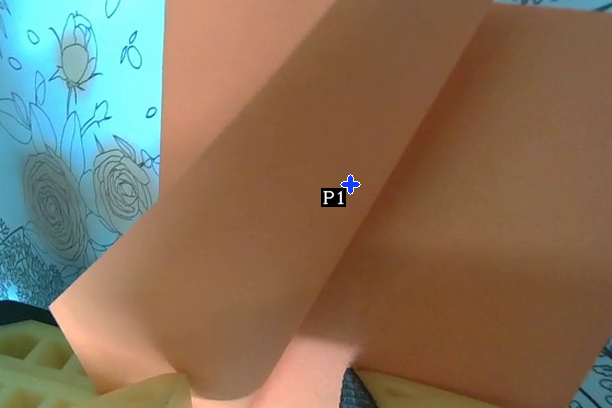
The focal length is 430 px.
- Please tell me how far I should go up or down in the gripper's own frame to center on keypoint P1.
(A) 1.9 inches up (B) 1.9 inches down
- (A)
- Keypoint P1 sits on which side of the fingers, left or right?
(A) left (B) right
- (B)
